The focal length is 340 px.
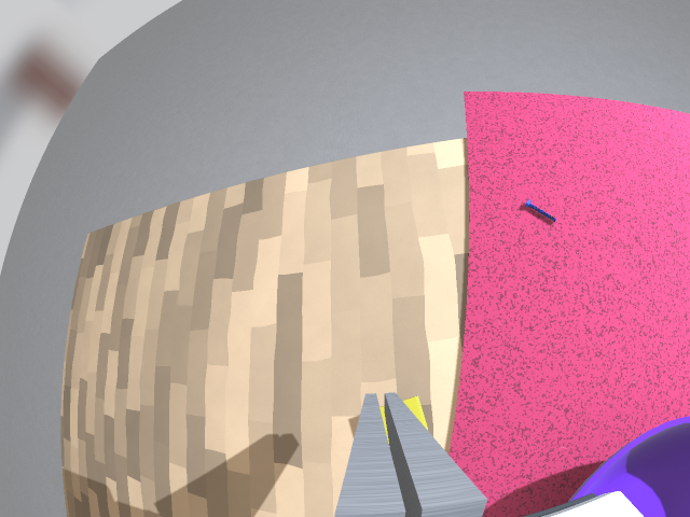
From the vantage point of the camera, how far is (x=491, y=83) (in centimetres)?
118.0

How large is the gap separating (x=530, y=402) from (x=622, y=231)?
120 mm

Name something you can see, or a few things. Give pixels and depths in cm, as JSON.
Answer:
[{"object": "bolt", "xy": [539, 210], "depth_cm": 18.0}]

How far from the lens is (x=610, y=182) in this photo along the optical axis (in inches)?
6.78

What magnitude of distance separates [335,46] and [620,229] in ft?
5.94

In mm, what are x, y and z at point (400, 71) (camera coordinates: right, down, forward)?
(250, -842, 1349)

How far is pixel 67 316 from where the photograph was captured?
1.56 metres

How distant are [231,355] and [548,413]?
20.1 cm

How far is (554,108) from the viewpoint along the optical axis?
20.3 cm

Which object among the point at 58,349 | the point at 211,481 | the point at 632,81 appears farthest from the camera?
the point at 58,349

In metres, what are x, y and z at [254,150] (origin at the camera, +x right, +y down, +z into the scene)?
(-0.407, -0.490, 1.441)

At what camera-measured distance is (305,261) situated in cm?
22.5

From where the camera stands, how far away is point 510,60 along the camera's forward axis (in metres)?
1.19

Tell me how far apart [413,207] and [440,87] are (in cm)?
128.5

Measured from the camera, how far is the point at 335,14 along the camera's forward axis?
5.636 ft

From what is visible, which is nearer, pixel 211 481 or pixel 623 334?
pixel 623 334

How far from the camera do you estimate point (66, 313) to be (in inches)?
61.94

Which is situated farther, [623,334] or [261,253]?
[261,253]
